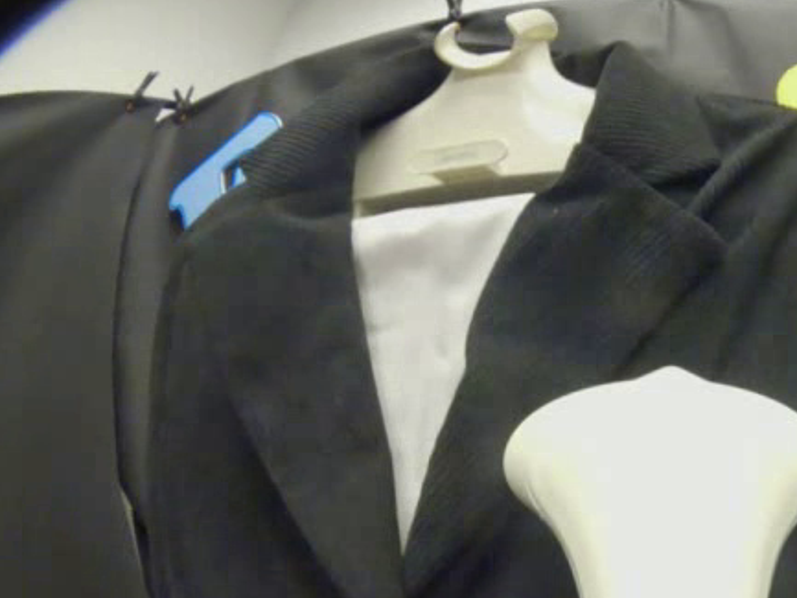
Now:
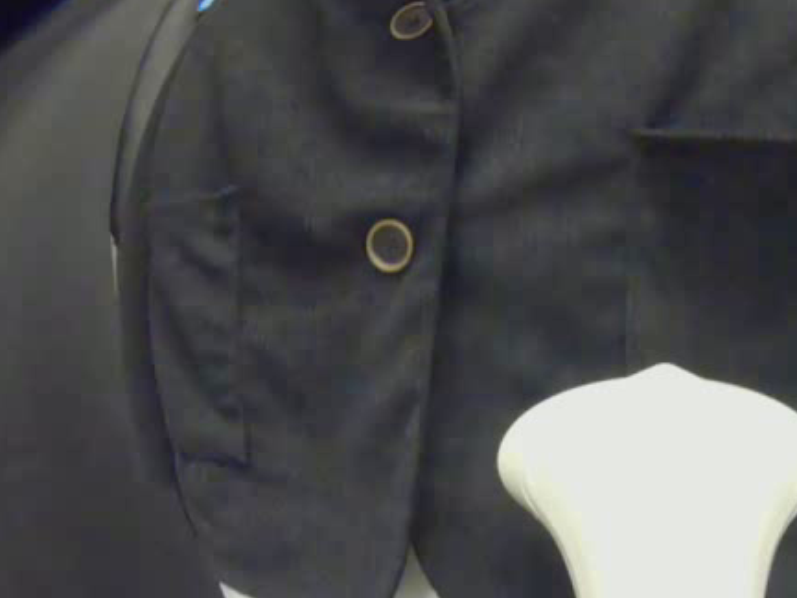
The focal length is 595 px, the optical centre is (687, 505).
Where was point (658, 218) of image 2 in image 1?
out of view
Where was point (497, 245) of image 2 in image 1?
out of view
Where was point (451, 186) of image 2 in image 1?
out of view
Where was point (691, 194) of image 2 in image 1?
out of view
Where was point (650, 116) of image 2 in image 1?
out of view
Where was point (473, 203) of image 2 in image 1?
out of view
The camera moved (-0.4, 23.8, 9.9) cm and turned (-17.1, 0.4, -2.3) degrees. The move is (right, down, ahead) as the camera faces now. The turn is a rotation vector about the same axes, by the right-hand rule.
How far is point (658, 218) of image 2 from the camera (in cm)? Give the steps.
Same point in image 1: out of view, so can't triangulate
Estimated depth ≈ 19.0 cm
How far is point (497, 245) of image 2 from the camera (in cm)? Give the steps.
Same point in image 1: out of view, so can't triangulate
Estimated depth ≈ 19.0 cm
